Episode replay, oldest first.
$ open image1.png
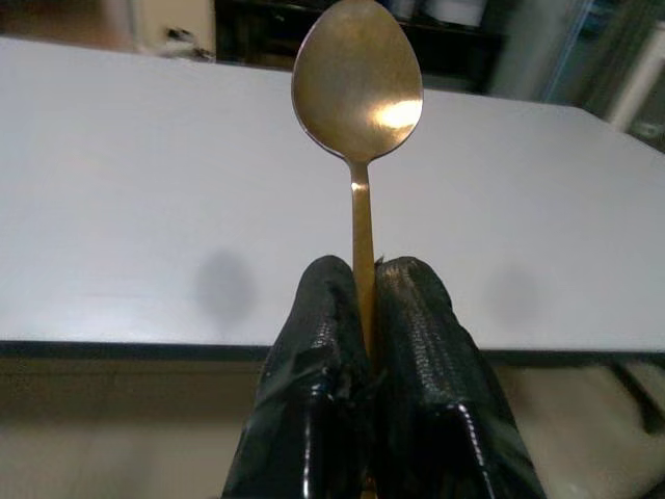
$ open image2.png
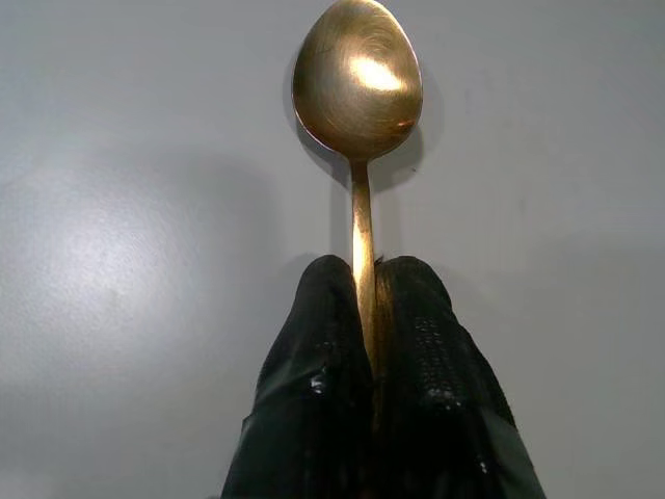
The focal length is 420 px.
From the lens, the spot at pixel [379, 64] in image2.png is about twelve centimetres away.
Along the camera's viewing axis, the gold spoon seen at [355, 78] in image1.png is twelve centimetres out.
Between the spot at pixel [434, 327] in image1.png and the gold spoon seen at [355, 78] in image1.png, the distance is eight centimetres.
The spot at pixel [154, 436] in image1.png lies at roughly eighty-four centimetres from the camera.
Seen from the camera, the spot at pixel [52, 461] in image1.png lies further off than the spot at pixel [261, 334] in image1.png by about fifty-four centimetres.
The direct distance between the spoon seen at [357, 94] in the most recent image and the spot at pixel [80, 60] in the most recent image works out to eight centimetres.
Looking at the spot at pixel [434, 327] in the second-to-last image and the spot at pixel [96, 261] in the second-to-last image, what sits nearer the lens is the spot at pixel [434, 327] in the second-to-last image.
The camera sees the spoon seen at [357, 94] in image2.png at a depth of eleven centimetres.
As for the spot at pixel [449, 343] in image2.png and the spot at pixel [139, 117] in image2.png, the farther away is the spot at pixel [139, 117] in image2.png.
